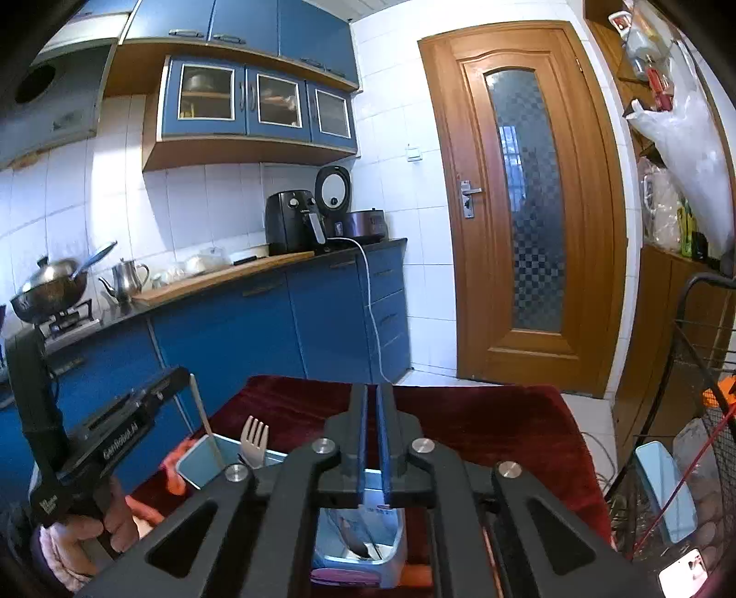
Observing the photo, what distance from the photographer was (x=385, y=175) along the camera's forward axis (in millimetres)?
1389

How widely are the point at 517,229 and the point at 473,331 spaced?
0.56 m

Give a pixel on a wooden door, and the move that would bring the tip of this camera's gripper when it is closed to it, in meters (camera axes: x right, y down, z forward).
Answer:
(529, 207), offset (0.712, -0.531, 0.904)

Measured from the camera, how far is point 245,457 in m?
0.21

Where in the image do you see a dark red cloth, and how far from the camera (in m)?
(483,423), 0.347 m

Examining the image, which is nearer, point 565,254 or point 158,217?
point 158,217

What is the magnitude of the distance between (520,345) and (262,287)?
3.891 ft

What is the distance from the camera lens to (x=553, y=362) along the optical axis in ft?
3.84

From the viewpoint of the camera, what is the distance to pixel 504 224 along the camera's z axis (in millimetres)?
1125

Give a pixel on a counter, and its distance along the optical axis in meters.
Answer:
(258, 276), 0.805 meters

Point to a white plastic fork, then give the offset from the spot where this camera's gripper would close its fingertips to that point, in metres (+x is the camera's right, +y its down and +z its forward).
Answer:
(254, 439), offset (-0.098, 0.066, 0.082)

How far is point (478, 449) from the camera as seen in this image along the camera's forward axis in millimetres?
305

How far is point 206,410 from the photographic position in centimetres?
68.8

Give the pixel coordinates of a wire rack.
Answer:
[709,391]

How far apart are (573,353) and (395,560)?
4.453ft

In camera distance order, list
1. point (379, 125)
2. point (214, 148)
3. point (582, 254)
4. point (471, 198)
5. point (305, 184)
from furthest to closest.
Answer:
1. point (305, 184)
2. point (379, 125)
3. point (471, 198)
4. point (582, 254)
5. point (214, 148)

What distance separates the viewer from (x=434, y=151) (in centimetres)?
119.4

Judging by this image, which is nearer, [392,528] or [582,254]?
[392,528]

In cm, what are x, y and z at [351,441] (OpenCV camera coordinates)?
(-0.6, 3.9, 8.4)

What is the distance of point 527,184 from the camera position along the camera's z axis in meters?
1.00

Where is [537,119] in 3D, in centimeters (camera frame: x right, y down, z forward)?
(74.7, -88.5, 84.8)

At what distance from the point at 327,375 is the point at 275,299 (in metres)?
0.40
